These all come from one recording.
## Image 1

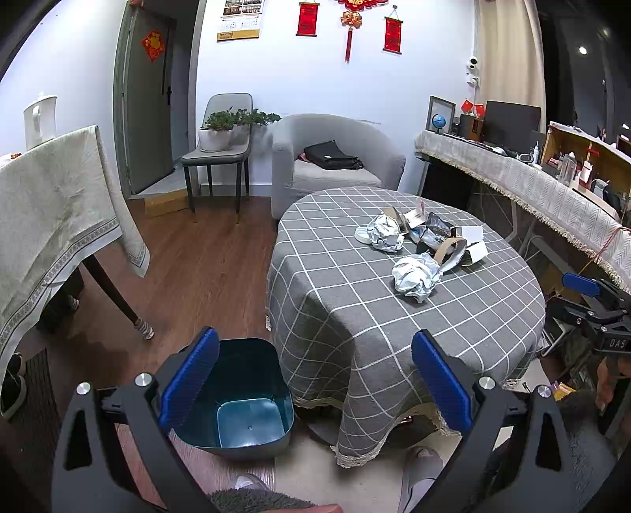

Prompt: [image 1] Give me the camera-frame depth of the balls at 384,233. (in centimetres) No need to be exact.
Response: That's 32 centimeters.

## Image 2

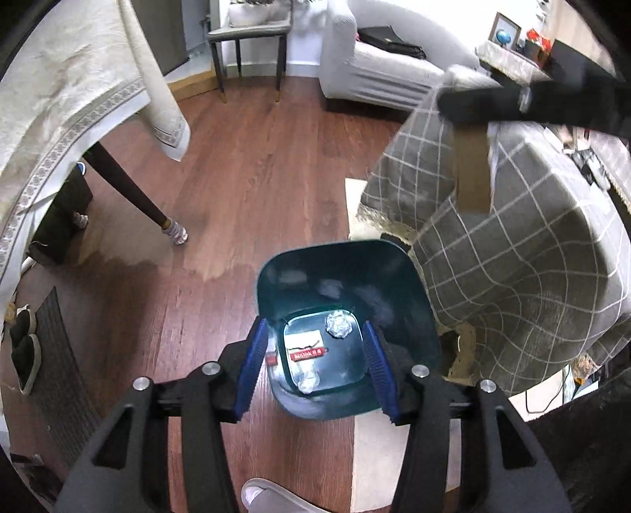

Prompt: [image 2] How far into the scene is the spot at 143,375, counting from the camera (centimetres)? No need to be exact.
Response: It's about 46 centimeters away.

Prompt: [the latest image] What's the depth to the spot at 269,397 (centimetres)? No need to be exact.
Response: Estimated at 48 centimeters.

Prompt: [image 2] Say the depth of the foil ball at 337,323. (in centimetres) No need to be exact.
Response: 55 centimeters.

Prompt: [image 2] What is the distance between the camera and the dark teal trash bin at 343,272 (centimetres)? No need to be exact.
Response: Approximately 43 centimeters.

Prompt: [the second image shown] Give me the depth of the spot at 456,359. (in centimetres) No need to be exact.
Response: 36 centimeters.

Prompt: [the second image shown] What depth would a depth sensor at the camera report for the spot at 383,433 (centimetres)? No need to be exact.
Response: It's roughly 45 centimeters from the lens.

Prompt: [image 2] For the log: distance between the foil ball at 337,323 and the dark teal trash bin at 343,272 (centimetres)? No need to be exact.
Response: Roughly 17 centimeters.

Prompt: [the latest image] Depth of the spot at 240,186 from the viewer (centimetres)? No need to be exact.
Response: Looks like 76 centimeters.

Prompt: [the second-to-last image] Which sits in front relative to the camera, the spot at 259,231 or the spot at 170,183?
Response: the spot at 259,231

